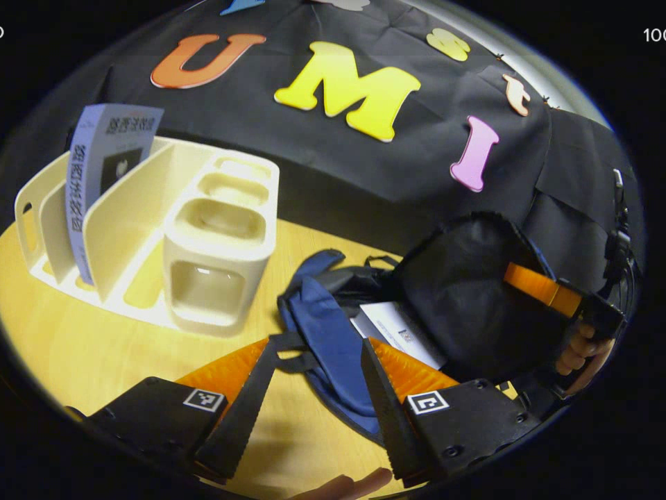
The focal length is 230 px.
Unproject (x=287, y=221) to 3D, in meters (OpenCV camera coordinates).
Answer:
(-0.127, -0.090, 0.601)

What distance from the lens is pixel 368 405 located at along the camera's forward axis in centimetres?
18.3

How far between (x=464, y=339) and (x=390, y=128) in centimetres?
57.5

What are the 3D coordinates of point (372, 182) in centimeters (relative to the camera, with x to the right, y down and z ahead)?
(11.2, -21.3, 57.6)

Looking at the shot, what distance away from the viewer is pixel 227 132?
0.43 meters

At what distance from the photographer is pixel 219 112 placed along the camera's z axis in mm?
390

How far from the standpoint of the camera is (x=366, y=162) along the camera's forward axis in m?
0.55

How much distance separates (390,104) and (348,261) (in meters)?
0.50

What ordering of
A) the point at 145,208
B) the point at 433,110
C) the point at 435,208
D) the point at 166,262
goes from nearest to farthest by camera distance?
the point at 166,262 → the point at 145,208 → the point at 433,110 → the point at 435,208

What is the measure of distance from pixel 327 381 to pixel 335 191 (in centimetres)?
51.3

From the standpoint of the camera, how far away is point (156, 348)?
150 mm

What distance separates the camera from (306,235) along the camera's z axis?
1.902ft

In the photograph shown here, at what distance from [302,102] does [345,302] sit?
53.5 cm

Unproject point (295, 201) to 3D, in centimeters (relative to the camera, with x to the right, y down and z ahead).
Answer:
(-10.1, -15.2, 58.0)

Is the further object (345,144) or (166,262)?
(345,144)

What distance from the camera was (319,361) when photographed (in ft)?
0.71

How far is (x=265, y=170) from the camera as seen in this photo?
0.971 ft

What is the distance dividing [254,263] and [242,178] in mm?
154

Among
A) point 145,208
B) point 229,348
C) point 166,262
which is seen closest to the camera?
point 166,262

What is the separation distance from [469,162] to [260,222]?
652 mm

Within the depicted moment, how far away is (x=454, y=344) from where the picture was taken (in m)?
0.25

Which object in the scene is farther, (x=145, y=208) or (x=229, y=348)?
(x=145, y=208)

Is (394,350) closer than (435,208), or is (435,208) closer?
(394,350)
